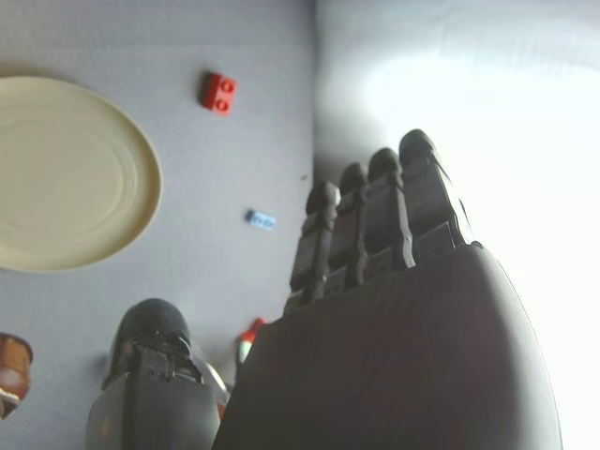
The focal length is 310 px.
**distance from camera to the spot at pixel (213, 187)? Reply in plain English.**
Measured from the camera, the spot at pixel (213, 187) is 13.1 inches away.

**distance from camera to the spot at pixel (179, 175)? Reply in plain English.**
Measured from the camera, the spot at pixel (179, 175) is 11.9 inches away.

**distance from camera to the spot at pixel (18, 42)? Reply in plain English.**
Measured from the camera, the spot at pixel (18, 42) is 7.8 inches away.

